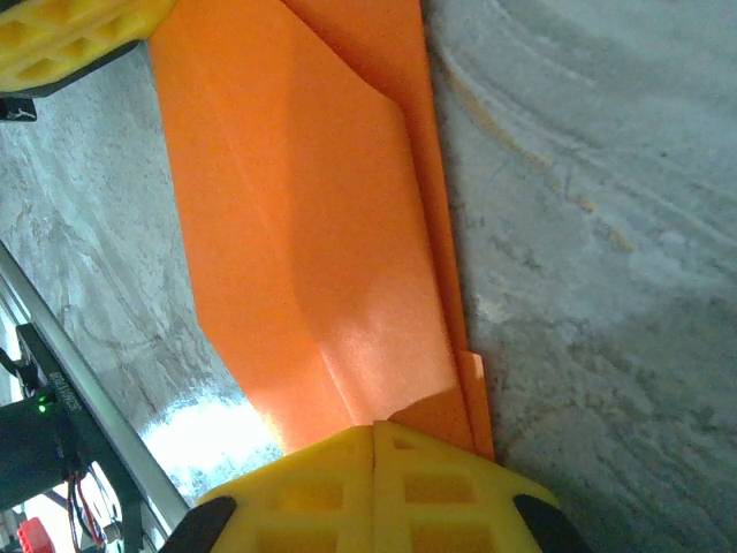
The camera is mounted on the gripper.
The creased paper at pixel (311, 230): more than 20 cm from the lens or not? Reply YES or NO.

NO

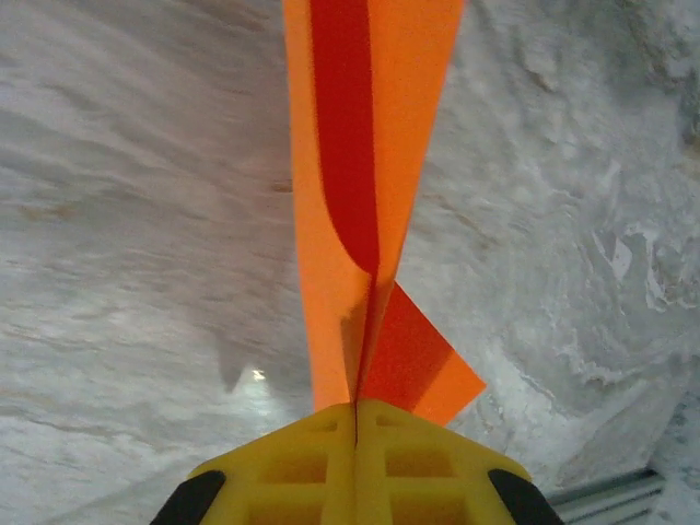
The spot at (70, 295): more than 19 cm from the lens or not? Reply YES or NO.

NO

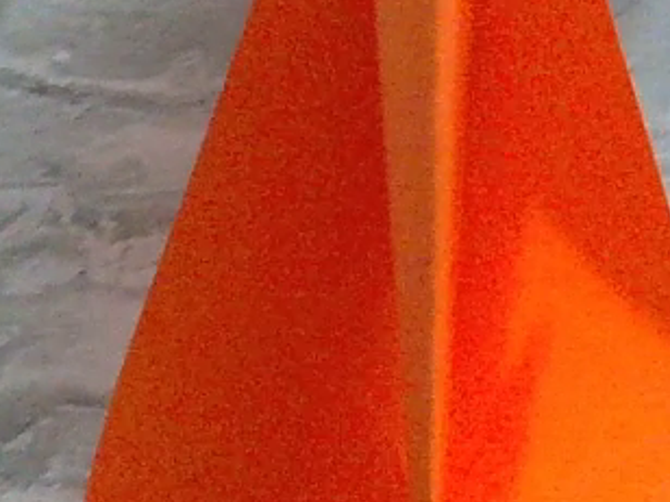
The paper plane at pixel (294, 318): more than 6 cm from the lens or not? Reply YES or NO.

YES

